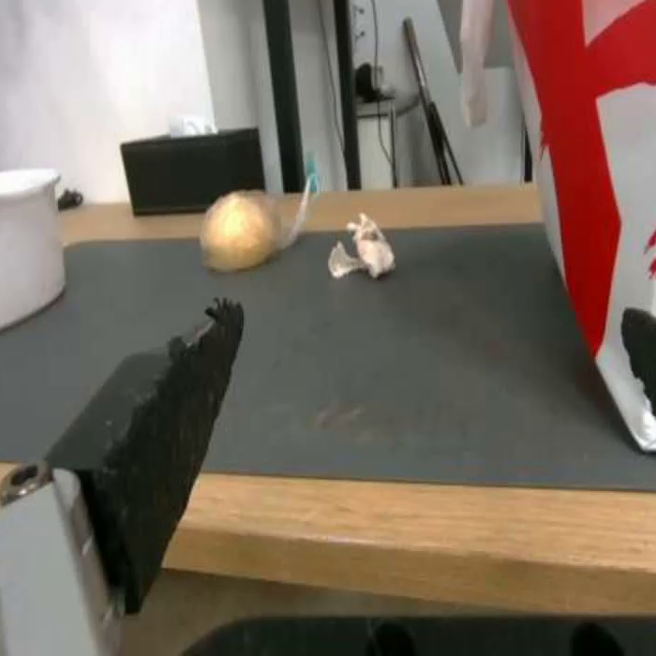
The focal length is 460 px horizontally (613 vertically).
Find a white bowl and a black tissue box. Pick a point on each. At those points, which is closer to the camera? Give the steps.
White bowl: pixel (3, 235), depth ≈ 39.8 cm
Black tissue box: pixel (178, 174), depth ≈ 77.2 cm
Depths: 39.8 < 77.2
Closer to the camera: white bowl
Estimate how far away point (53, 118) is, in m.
0.92
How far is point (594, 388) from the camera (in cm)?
28.6
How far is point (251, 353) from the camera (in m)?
0.35
